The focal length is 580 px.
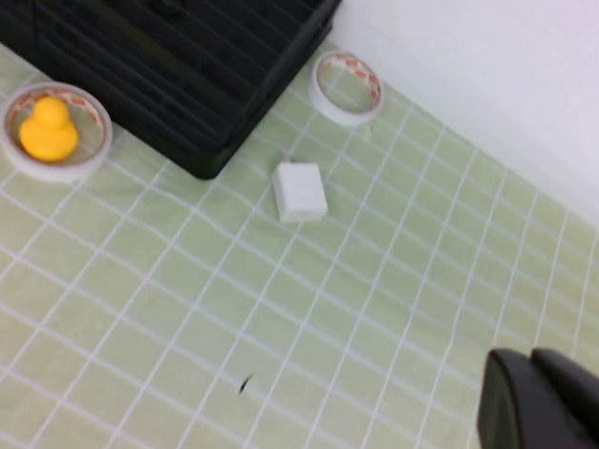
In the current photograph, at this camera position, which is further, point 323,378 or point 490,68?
point 490,68

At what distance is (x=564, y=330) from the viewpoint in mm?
646

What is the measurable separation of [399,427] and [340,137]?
0.304 meters

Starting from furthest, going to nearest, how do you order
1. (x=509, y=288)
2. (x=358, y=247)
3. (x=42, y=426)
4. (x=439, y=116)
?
1. (x=439, y=116)
2. (x=509, y=288)
3. (x=358, y=247)
4. (x=42, y=426)

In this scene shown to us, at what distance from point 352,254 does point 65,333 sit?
10.83 inches

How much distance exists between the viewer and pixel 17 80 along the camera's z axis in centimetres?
51.8

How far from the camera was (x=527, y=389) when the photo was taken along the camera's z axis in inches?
3.80

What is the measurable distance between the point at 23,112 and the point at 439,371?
0.451 metres

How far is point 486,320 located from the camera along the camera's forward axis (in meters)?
0.611

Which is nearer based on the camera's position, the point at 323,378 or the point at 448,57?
the point at 323,378

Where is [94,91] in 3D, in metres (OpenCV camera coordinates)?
(-0.184, -0.120, 0.526)

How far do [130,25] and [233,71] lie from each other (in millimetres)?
105

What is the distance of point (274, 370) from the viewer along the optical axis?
1.656ft

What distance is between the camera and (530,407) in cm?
9.1

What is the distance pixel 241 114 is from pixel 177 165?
82mm

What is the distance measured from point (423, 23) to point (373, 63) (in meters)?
0.079

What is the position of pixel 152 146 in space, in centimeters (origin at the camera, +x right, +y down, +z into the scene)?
(-13.7, -7.3, 54.4)

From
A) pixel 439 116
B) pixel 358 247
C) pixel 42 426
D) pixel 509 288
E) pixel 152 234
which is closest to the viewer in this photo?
pixel 42 426

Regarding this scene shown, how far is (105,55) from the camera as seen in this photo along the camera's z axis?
1.755 feet

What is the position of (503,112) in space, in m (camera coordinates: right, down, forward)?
(0.236, -0.130, 0.679)

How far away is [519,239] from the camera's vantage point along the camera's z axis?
2.213 ft

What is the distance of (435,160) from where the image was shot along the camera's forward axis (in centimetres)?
67.5

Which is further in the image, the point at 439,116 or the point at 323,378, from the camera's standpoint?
the point at 439,116
